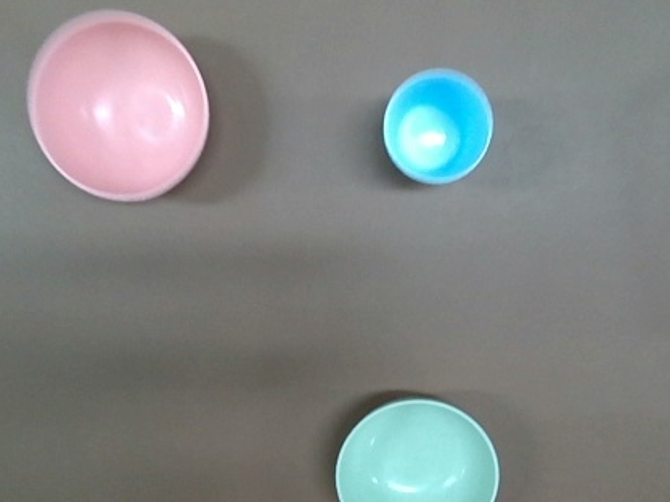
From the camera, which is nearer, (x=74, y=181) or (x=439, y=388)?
(x=74, y=181)

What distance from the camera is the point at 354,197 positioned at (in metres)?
0.531

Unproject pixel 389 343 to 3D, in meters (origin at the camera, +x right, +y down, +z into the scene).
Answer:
(0.048, 0.081, 0.541)

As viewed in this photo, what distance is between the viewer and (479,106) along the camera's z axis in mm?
471

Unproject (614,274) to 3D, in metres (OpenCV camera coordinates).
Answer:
(0.241, 0.020, 0.519)

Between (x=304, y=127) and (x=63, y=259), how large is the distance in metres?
0.238

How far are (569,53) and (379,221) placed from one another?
206 millimetres

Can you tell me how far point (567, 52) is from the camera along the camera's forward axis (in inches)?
19.91

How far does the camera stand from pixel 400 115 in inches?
19.80

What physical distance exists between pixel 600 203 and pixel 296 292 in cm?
26.9

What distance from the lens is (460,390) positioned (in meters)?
0.540

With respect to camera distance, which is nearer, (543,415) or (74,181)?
(74,181)

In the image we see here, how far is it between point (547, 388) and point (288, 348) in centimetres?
23.2

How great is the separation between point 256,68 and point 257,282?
0.177m

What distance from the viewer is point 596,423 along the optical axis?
53.2 cm

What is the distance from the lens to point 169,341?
555 mm

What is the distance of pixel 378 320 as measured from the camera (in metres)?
0.539

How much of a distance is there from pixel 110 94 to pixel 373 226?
23.8 cm

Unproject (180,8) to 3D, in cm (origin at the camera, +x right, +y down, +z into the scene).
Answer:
(-12.3, -19.4, 52.8)

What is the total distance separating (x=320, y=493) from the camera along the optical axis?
1.833 feet
